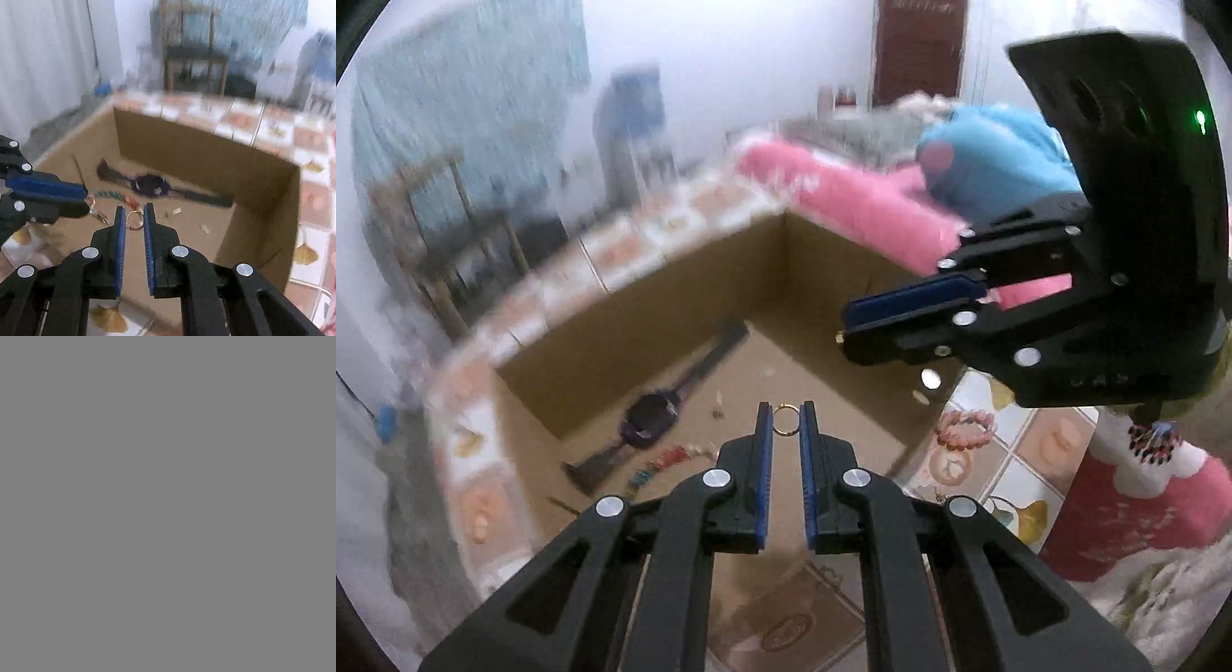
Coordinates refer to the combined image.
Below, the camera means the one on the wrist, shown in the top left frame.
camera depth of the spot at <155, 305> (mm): 218
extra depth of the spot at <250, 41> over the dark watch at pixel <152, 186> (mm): 1076
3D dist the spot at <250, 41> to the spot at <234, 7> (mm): 312
